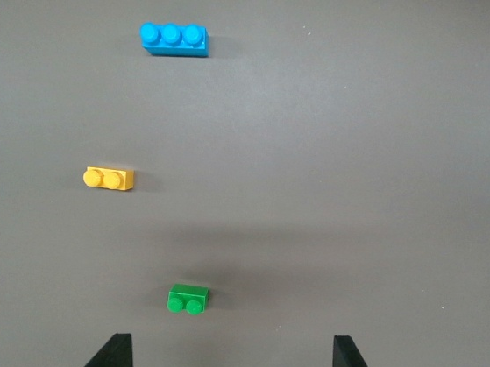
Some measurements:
[request] How would you describe where the yellow block at <109, 179> is, relative to the fingers, on all three gripper axes?
Options: left 0.221 meters, then down 0.084 meters, then forward 0.376 meters | left 0.221 meters, then up 0.084 meters, then forward 0.376 meters | right 0.221 meters, then up 0.084 meters, then forward 0.376 meters | right 0.221 meters, then down 0.084 meters, then forward 0.376 meters
[reply] left 0.221 meters, then up 0.084 meters, then forward 0.376 meters
[request] Would you say the green brick at <188, 299> is left or right of the gripper?
Options: right | left
[reply] left
[request] Teleop check — nudging the hand 0.21 meters forward, would it still be short of the green brick at <188, 299>?
Options: No | Yes
[reply] Yes
